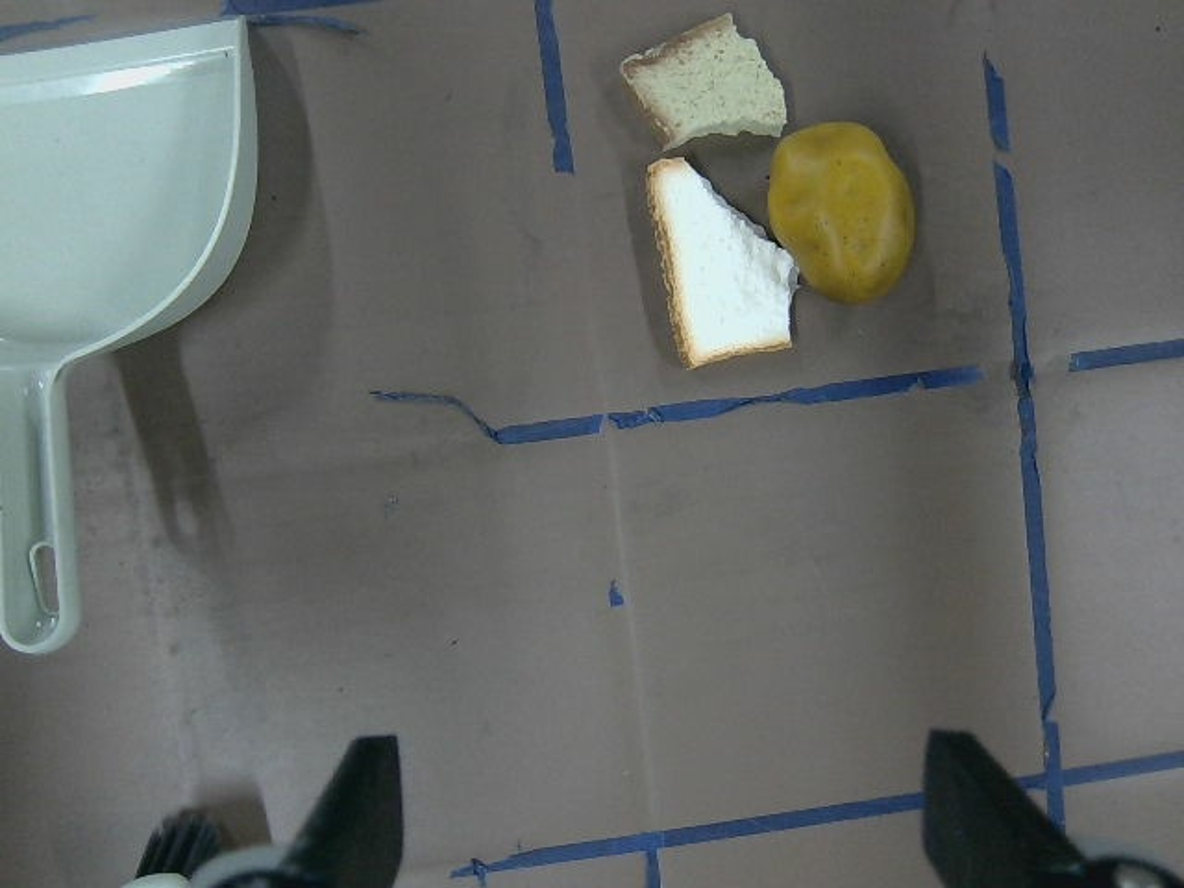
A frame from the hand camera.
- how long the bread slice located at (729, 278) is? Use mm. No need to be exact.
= 87
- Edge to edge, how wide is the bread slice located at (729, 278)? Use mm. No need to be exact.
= 60
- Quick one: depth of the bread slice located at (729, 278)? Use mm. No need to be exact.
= 450
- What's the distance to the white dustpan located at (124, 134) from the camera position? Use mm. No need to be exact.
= 442
